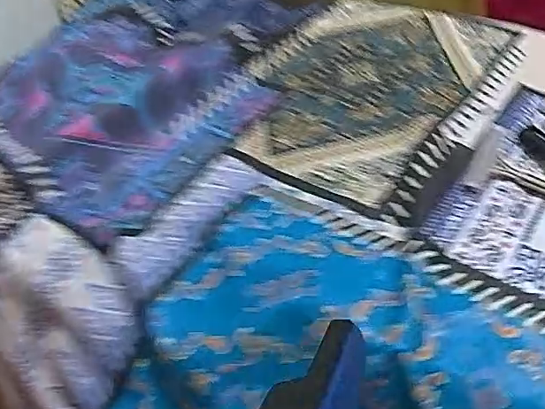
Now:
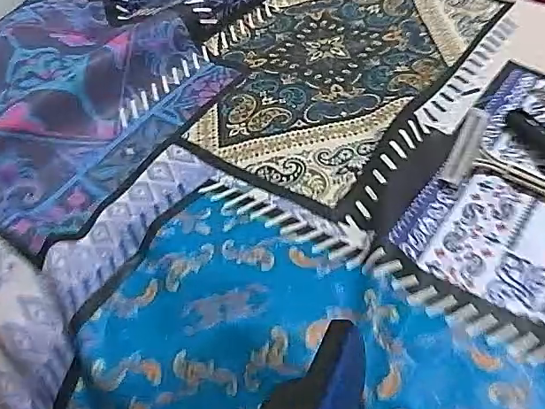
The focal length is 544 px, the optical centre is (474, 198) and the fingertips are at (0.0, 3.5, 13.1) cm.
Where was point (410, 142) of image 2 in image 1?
[437, 153]
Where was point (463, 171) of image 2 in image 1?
[482, 177]
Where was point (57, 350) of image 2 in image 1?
[123, 330]
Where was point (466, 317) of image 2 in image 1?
[489, 296]
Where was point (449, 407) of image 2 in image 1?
[476, 370]
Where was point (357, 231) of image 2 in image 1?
[395, 227]
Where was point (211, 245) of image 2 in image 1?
[266, 238]
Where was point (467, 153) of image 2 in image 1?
[485, 162]
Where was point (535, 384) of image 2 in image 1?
out of view
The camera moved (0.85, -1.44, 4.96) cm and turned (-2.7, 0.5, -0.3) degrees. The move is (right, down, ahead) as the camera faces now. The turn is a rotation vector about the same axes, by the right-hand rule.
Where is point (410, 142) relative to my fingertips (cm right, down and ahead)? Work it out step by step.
In image 1: (437, 153)
Lens distortion: small
Without the rotation = (437, 153) rotated by (2.7, -0.5, 0.3) degrees = (432, 127)
Disparity in x = 432 − 410 = 22 px
Pixels from centre = 432 − 474 = -42 px
Depth = (focal length × move right − pixels from centre × move ahead) ÷ disparity = (544 × 0.85 − (-42) × 4.96) ÷ 22 = (462.4 − (-208.32)) ÷ 22 = 670.72 ÷ 22 = 30.5 cm
Right of the camera = (x − centre x) × depth ÷ focal length = (410 − 474) × 30.5 ÷ 544 = -3.6 cm
Down from the camera = (y − centre y) × depth ÷ focal length = (142 − 198) × 30.5 ÷ 544 = -3.1 cm
From the fingertips = (right, down, depth) − fingertips = (-3.6, -3.1, 30.5) − (0.0, 3.5, 13.1) = (-3.6, -6.6, 17.4) cm
Is that point where the fingertips would close? no
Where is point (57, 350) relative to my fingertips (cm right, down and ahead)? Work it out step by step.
In image 1: (123, 330)
Lens distortion: too large to triangulate
Estimated depth ≈ 20.5 cm
Right of the camera ≈ -20.9 cm
Down from the camera ≈ 7.6 cm
From the fingertips = (right, down, depth) − fingertips = (-20.9, 7.6, 20.5) − (0.0, 3.5, 13.1) = (-20.9, 4.1, 7.4) cm
Is that point where the fingertips would close? no
